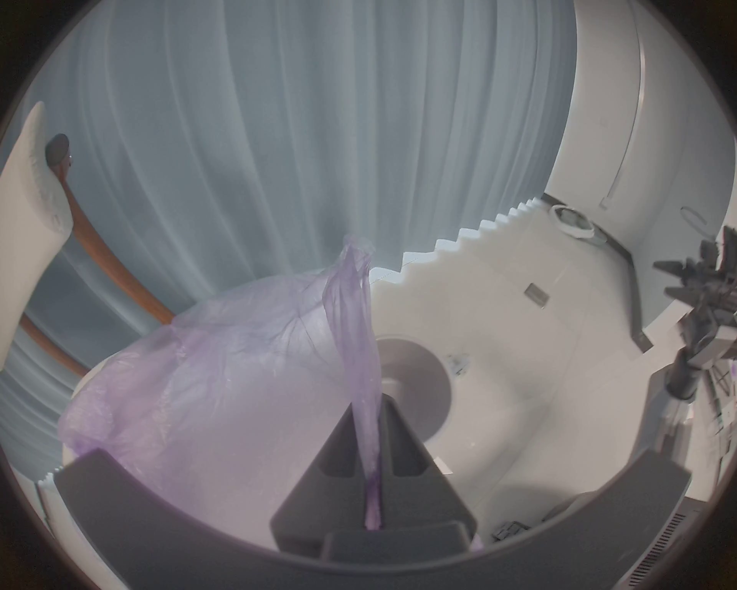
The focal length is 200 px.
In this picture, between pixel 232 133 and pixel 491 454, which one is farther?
pixel 491 454

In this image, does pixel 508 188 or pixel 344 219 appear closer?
pixel 344 219

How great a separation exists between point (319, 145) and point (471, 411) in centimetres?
79.1

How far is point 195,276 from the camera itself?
317 mm

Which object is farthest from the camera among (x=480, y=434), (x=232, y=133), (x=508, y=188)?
(x=508, y=188)

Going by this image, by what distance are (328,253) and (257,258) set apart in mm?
221

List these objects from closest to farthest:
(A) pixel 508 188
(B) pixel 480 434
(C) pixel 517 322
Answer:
(B) pixel 480 434
(C) pixel 517 322
(A) pixel 508 188

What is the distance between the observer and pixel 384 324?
713 mm

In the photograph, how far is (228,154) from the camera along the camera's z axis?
256mm

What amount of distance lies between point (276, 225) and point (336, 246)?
222mm

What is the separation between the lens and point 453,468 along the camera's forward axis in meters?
0.390

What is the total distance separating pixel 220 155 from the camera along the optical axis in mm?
259

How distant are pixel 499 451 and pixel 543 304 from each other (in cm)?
63.5

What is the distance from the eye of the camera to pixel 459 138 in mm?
510

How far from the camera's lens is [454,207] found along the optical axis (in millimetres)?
774

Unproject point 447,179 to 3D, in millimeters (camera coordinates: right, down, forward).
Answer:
(289, -421, 625)

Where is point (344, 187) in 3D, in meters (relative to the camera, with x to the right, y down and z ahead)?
(-0.054, -0.254, 0.429)

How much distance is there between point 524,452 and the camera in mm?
378

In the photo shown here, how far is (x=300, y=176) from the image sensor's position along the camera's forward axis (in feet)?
1.345

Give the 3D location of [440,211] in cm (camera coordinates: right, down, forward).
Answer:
(29.3, -34.0, 73.4)

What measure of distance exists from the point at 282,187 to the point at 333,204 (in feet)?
0.459

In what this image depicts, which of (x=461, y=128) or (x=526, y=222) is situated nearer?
(x=461, y=128)

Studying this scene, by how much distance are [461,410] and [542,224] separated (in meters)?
1.404
